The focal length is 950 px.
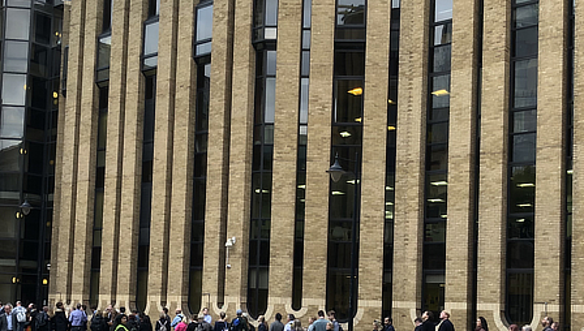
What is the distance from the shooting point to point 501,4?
28.8m

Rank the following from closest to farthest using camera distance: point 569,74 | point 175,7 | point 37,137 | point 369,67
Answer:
1. point 569,74
2. point 369,67
3. point 175,7
4. point 37,137

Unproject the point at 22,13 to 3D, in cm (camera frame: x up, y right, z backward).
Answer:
(738, -1311, -4709)

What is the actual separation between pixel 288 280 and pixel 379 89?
7.18m

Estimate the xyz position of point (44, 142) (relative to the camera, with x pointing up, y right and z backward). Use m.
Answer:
(1.10, -12.06, -46.91)

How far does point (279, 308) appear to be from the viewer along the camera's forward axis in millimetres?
32234

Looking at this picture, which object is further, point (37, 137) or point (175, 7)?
point (37, 137)

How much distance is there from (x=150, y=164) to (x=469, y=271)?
15.8m

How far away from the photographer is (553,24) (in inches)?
1080

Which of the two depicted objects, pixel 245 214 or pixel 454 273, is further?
pixel 245 214

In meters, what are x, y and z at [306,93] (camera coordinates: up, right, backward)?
(2.57, 0.54, -34.09)

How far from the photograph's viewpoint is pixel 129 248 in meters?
38.2

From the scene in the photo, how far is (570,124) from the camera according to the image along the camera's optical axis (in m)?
27.0

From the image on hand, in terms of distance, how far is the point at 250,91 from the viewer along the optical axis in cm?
3511

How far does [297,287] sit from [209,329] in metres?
5.23

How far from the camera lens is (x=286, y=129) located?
110 ft

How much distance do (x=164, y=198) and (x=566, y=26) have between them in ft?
55.6

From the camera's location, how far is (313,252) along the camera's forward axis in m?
32.1

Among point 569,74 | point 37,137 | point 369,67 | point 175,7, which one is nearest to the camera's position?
point 569,74

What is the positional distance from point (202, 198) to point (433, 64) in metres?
10.8

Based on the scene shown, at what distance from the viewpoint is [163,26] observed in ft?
127

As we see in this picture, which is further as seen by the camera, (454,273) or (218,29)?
(218,29)

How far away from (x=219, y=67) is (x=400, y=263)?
36.2ft
